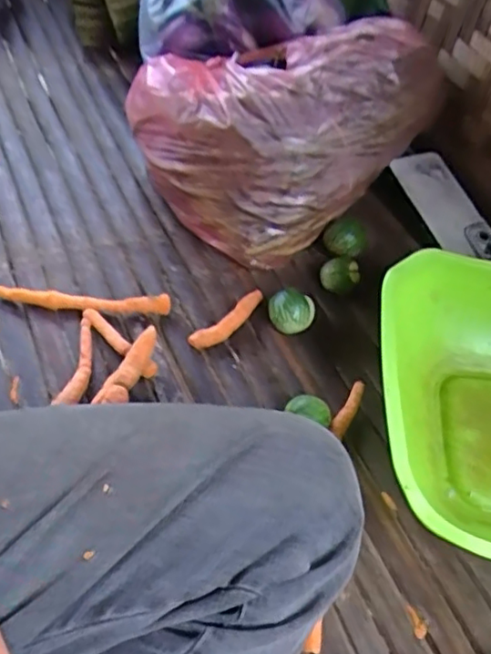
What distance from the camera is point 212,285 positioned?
0.649 metres

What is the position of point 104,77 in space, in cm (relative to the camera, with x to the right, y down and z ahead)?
(-20.5, -36.2, 90.6)

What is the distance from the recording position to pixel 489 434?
543 millimetres

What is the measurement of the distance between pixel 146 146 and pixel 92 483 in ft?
1.454

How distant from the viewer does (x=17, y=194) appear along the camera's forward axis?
28.67 inches

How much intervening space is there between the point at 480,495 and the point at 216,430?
0.269 metres

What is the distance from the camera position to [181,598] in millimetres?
316

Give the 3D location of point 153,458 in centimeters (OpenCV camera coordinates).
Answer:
(-5.2, 7.5, 35.1)

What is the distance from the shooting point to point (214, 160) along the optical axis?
1.978ft

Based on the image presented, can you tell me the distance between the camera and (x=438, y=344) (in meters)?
0.590

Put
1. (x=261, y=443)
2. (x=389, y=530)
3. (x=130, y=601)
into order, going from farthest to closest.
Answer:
(x=389, y=530) → (x=261, y=443) → (x=130, y=601)

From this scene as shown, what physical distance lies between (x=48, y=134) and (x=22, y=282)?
0.278 m

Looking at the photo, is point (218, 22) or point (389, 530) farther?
point (218, 22)

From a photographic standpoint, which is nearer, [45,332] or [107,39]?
[45,332]

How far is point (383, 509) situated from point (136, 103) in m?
0.496

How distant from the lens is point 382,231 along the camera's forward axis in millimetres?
760

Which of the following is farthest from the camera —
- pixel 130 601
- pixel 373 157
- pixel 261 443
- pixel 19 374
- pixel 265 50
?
pixel 265 50

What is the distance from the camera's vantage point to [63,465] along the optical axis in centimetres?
34.5

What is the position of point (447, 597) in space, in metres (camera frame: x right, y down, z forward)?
(0.155, 0.207, 0.468)

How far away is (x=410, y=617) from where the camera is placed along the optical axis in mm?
457

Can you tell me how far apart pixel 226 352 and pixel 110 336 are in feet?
0.364

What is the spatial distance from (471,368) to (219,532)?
0.356 m
